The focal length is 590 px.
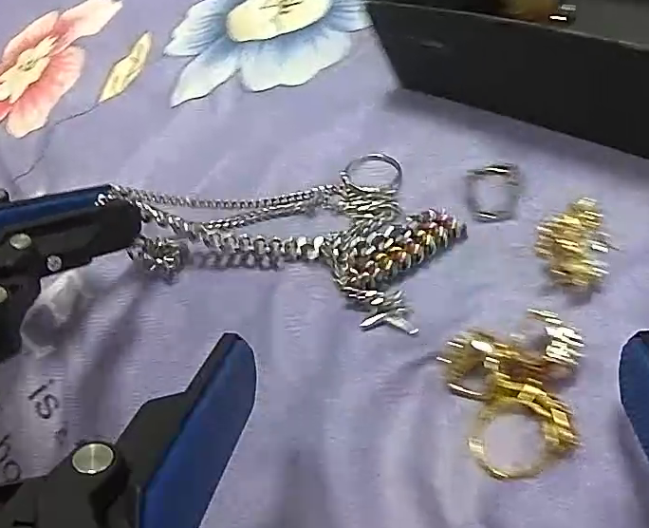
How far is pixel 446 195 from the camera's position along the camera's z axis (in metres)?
0.186

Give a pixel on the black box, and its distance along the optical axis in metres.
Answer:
(627, 130), 0.154 metres

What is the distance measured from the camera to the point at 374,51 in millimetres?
246

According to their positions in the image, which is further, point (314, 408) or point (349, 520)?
point (314, 408)

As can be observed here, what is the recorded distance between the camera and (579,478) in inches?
4.72

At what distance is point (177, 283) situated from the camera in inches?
8.38

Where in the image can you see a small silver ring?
(491, 192)

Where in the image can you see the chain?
(286, 239)

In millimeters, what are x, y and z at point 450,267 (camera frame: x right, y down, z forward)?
(37, 1, 170)

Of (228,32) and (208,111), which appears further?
(228,32)

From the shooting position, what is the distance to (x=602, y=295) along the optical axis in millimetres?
142

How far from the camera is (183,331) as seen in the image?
0.200 metres

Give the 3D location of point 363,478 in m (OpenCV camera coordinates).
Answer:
(0.008, 0.055, 0.144)

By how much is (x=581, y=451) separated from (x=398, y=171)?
4.49 inches

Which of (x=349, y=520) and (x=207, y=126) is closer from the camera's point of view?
(x=349, y=520)

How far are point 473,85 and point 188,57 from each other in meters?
0.178

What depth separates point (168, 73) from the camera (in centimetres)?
30.2

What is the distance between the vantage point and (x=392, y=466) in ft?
0.467

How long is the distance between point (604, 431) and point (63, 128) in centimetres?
30.9

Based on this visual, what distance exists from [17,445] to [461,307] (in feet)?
0.590
